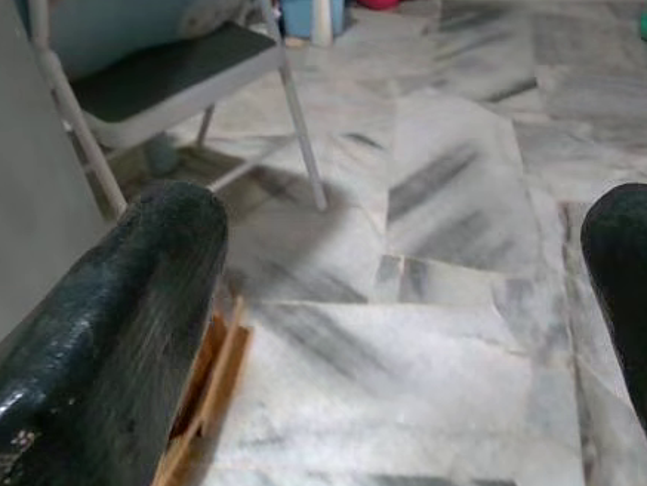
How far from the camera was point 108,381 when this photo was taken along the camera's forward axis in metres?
0.065

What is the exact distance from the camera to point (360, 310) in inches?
40.20

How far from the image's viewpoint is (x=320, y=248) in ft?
3.710

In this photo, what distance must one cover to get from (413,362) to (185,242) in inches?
35.32

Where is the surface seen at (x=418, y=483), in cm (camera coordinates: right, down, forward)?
(12.9, 32.4, 82.4)

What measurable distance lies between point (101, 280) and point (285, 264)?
103.9 cm

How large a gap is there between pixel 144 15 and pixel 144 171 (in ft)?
1.650

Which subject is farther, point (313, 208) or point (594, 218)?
point (313, 208)

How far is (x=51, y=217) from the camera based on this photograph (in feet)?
2.075

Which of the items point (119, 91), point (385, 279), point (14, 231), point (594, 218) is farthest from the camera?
point (385, 279)

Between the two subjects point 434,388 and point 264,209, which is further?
point 264,209

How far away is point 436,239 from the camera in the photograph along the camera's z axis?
3.715 ft

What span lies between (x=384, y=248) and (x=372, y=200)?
0.456 feet

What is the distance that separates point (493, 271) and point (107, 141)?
2.228 ft

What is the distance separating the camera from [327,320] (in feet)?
3.312

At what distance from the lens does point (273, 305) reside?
1.038 metres

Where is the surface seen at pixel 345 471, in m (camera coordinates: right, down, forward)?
(0.032, 0.311, 0.838)

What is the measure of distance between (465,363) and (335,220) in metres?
0.393

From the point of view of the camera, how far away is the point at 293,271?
3.579ft

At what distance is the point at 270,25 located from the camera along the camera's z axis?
1014mm

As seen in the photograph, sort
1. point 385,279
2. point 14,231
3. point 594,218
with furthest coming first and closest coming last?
point 385,279 > point 14,231 > point 594,218

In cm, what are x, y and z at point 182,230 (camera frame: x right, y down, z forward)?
(-1.9, -0.2, 8.4)

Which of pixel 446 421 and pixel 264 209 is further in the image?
pixel 264 209
